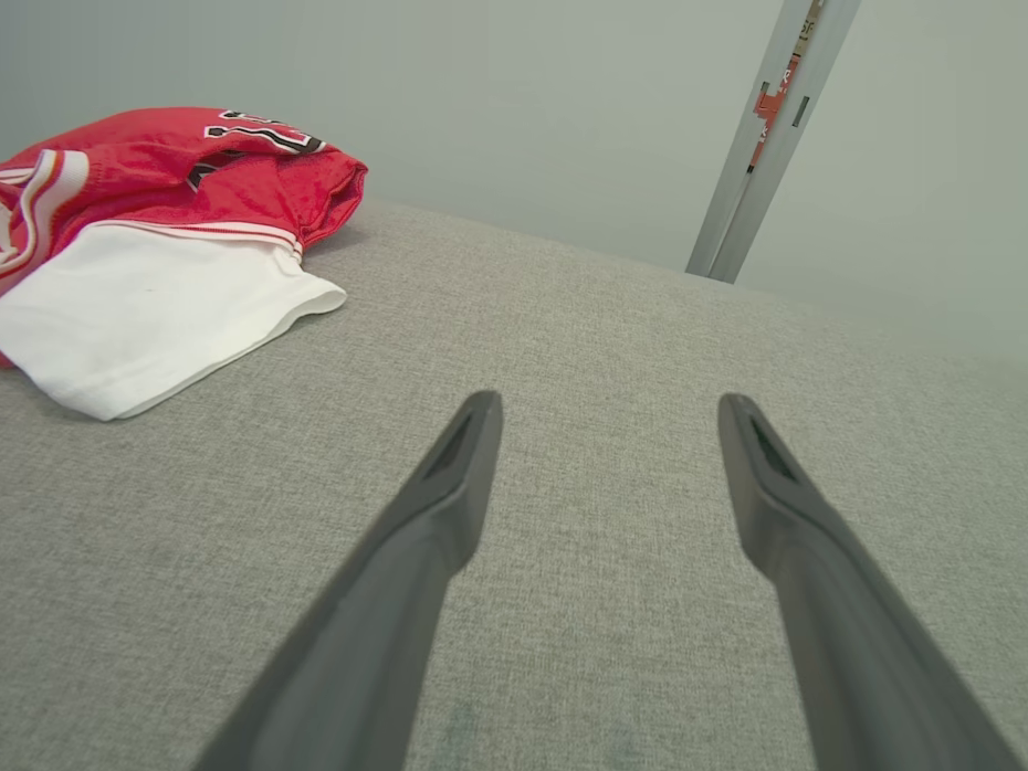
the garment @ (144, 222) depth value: 26 cm
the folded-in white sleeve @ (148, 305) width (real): 12 cm
